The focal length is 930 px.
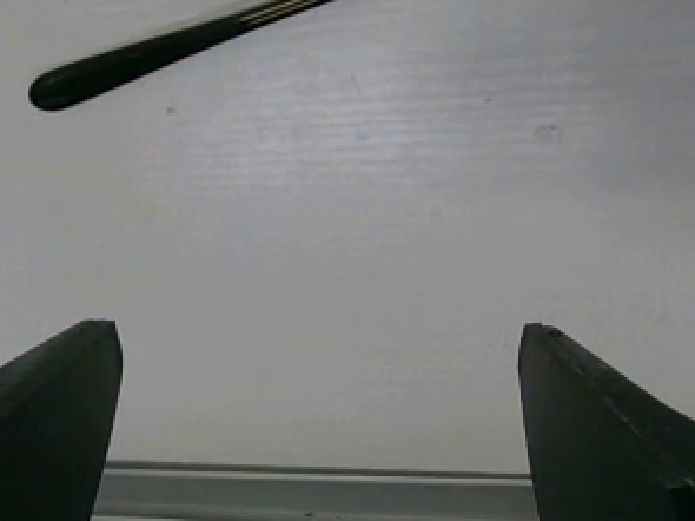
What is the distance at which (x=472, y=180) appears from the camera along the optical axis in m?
0.234

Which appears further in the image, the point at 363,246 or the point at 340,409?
the point at 340,409

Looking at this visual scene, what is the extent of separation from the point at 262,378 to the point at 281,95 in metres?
0.103

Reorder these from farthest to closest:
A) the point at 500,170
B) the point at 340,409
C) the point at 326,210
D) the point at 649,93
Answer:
the point at 340,409 → the point at 326,210 → the point at 500,170 → the point at 649,93

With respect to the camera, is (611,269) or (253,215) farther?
(253,215)

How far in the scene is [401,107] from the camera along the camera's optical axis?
22.7 centimetres

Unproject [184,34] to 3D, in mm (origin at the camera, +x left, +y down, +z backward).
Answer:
(41, -57, -231)

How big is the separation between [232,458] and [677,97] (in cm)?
19.8

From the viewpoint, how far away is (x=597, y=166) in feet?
0.728

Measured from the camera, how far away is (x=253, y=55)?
0.229m

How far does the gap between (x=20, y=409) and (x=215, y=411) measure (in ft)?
0.688

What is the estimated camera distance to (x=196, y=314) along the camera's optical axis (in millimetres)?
289

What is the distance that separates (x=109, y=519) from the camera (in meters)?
0.383

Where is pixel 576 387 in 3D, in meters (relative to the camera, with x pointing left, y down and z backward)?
(-0.028, 0.015, -0.113)

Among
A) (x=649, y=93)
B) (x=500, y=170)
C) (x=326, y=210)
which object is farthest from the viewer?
(x=326, y=210)

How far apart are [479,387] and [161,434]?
0.397 ft

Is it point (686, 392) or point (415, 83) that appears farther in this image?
point (686, 392)

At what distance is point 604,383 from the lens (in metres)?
0.115

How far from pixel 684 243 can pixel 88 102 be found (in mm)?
161

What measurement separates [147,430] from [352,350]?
9.5 cm

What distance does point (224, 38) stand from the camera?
8.99 inches

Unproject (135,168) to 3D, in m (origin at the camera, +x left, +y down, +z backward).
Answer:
(0.060, -0.026, -0.261)

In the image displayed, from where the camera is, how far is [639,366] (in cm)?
25.4
